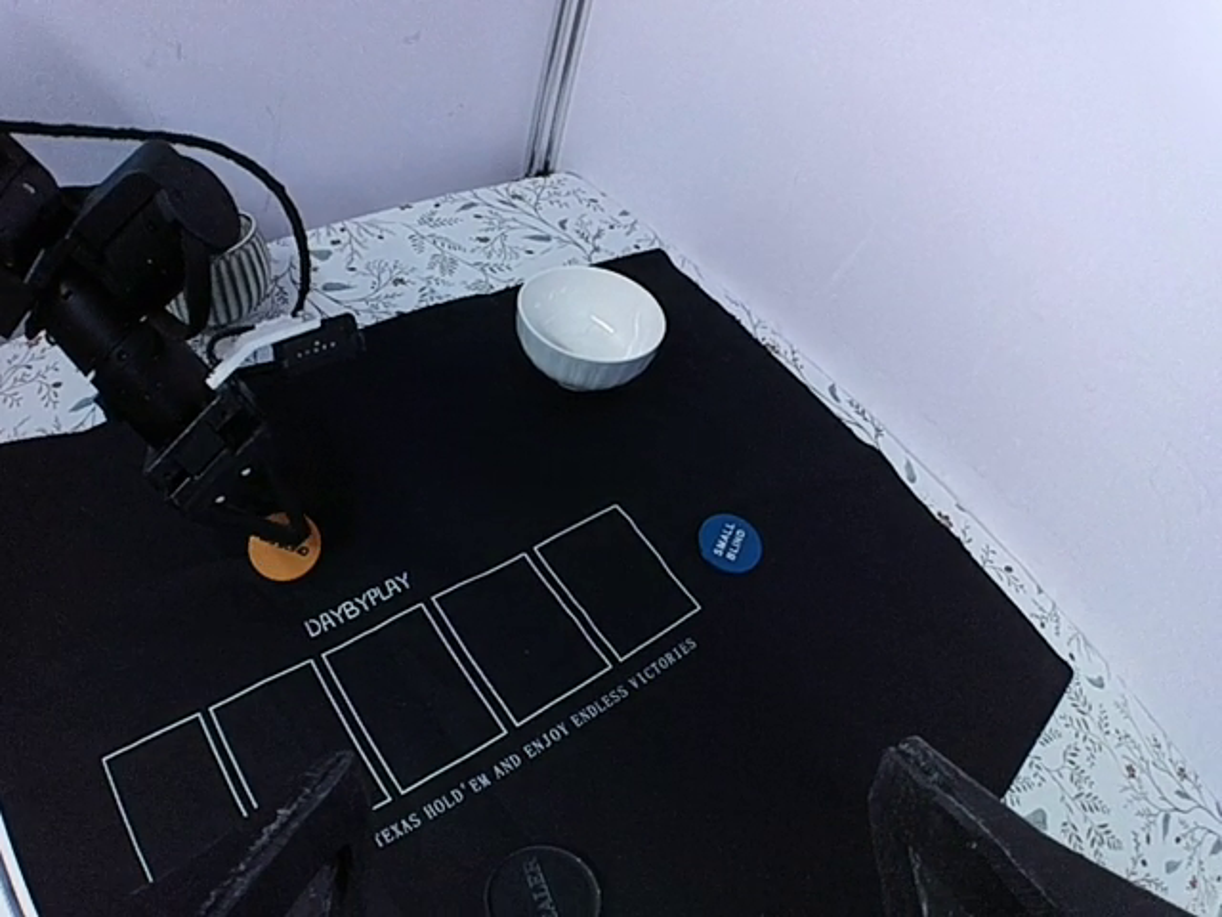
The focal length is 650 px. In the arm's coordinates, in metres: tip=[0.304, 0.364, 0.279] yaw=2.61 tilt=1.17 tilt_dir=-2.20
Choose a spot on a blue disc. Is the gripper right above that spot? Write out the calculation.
Blue disc: pixel (732, 545)
Spot straight below the gripper: (512, 883)
Offset right in the picture ~ 0.143 m
Offset up in the picture ~ 0.230 m
Picture right, in the arm's axes = (cos(yaw), sin(yaw)) = (cos(2.61), sin(2.61)) = (-0.862, 0.507)
Picture up, in the arm's axes = (-sin(yaw), cos(yaw)) = (-0.507, -0.862)
Move = offset right * picture right + offset up * picture up = 0.143 * (-0.862, 0.507) + 0.230 * (-0.507, -0.862) = (-0.240, -0.126) m
Target = tip + move = (0.304, 0.364) + (-0.240, -0.126) = (0.064, 0.238) m
Distance to move = sqrt((-0.240)**2 + (-0.126)**2) = 0.271 m
Lined up (within 0.02 m)? 0.271 >= 0.02, so no
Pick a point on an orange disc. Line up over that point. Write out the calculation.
Orange disc: pixel (281, 564)
Spot straight below the gripper: (512, 883)
Offset right in the picture ~ -0.158 m
Offset up in the picture ~ 0.172 m
Picture right, in the arm's axes = (cos(yaw), sin(yaw)) = (cos(2.61), sin(2.61)) = (-0.862, 0.507)
Picture up, in the arm's axes = (-sin(yaw), cos(yaw)) = (-0.507, -0.862)
Move = offset right * picture right + offset up * picture up = -0.158 * (-0.862, 0.507) + 0.172 * (-0.507, -0.862) = (0.049, -0.228) m
Target = tip + move = (0.304, 0.364) + (0.049, -0.228) = (0.353, 0.136) m
Distance to move = sqrt(0.049**2 + (-0.228)**2) = 0.233 m
Lined up before moving (within 0.02 m)? 0.233 >= 0.02, so no
